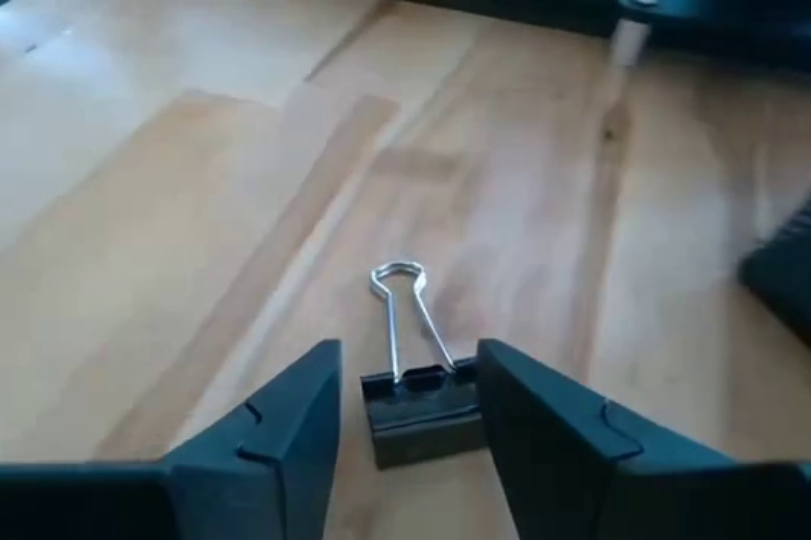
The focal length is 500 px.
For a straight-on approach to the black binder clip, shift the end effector 0 mm to the right and 8 mm down.
